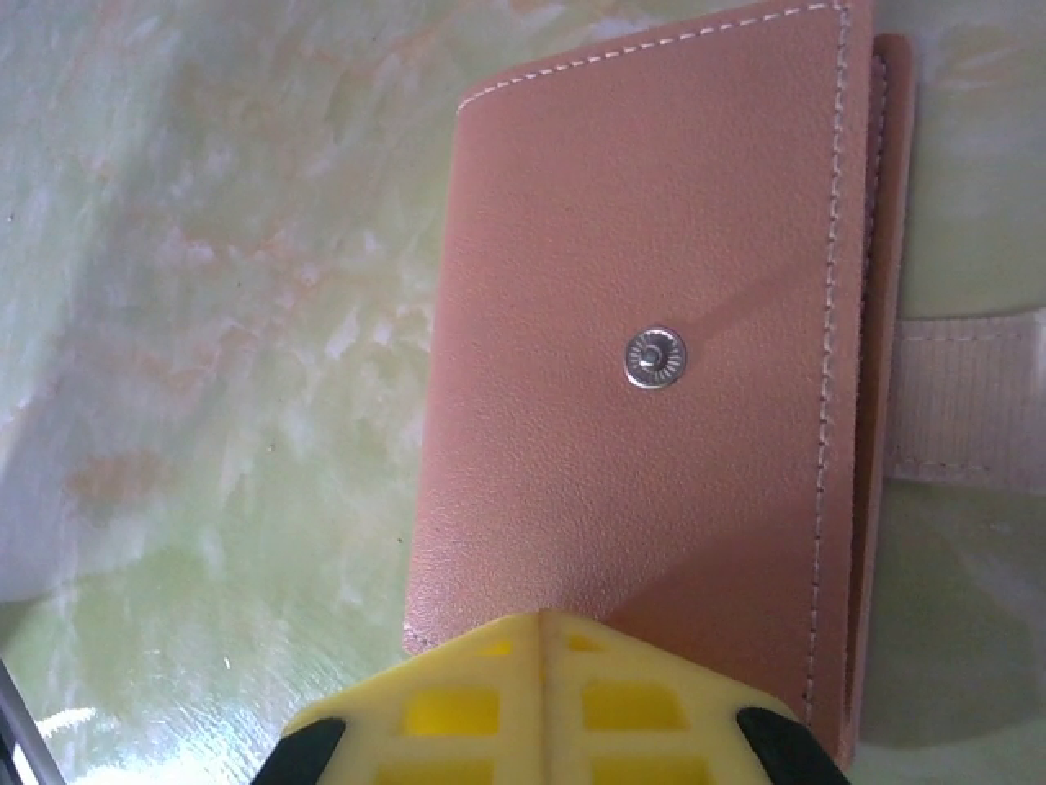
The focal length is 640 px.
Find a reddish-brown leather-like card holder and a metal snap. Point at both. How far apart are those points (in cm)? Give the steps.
Reddish-brown leather-like card holder: at (692, 179), depth ≈ 9.5 cm
Metal snap: at (656, 355), depth ≈ 9.4 cm
Offset in the image plane ≈ 2.7 cm
Depth offset = 9.5 − 9.4 = 0.1 cm
Distance = √(offset in the image plane² + depth offset²) = √(2.7² + 0.1²) = 2.7 cm
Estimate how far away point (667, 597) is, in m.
0.09
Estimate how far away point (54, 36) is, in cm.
32.2
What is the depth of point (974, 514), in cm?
8.1
